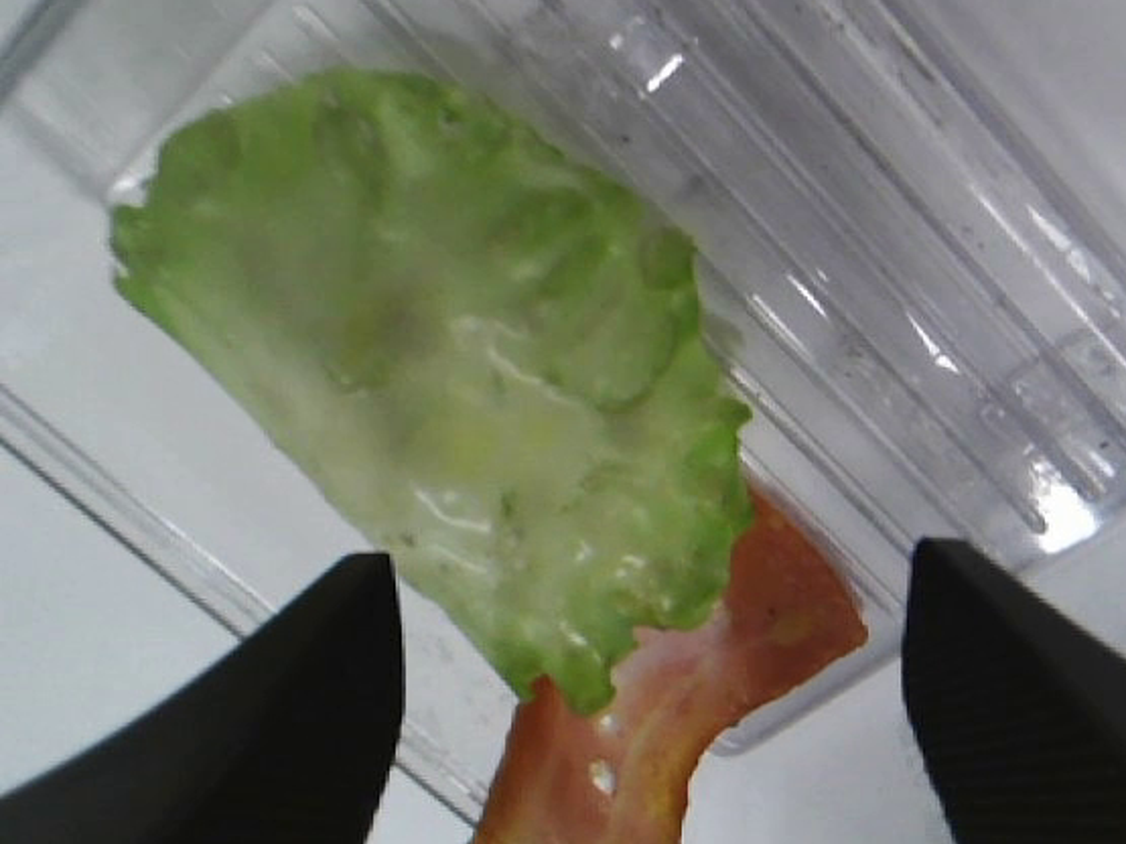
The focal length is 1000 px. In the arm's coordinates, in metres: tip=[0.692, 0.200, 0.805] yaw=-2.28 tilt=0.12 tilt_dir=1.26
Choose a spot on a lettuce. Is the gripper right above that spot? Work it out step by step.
Lettuce: at (449, 315)
Where the gripper would land: (672, 437)
Offset right in the picture ≈ -0.035 m
Offset up in the picture ≈ 0.022 m
Picture right, in the arm's axes = (cos(yaw), sin(yaw)) = (cos(-2.28), sin(-2.28)) = (-0.651, -0.759)
Picture up, in the arm's axes = (-sin(yaw), cos(yaw)) = (0.759, -0.651)
Move = offset right · picture right + offset up · picture up = -0.035 · (-0.651, -0.759) + 0.022 · (0.759, -0.651) = (0.039, 0.012) m
New position = tip + move = (0.692, 0.200) + (0.039, 0.012) = (0.731, 0.212) m
Distance to move = √(0.039² + 0.012²) = 0.041 m
Lined up (within 0.02 m)? 0.041 ≥ 0.02, so no
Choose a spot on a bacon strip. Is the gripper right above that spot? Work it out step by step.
Bacon strip: at (589, 798)
Where the gripper would land: (672, 437)
Offset right in the picture ≈ -0.012 m
Offset up in the picture ≈ -0.069 m
Picture right, in the arm's axes = (cos(yaw), sin(yaw)) = (cos(-2.28), sin(-2.28)) = (-0.651, -0.759)
Picture up, in the arm's axes = (-sin(yaw), cos(yaw)) = (0.759, -0.651)
Move = offset right · picture right + offset up · picture up = -0.012 · (-0.651, -0.759) + (-0.069) · (0.759, -0.651) = (-0.045, 0.054) m
New position = tip + move = (0.692, 0.200) + (-0.045, 0.054) = (0.647, 0.254) m
Distance to move = √((-0.045)² + 0.054²) = 0.070 m
Lined up (within 0.02 m)? 0.070 ≥ 0.02, so no
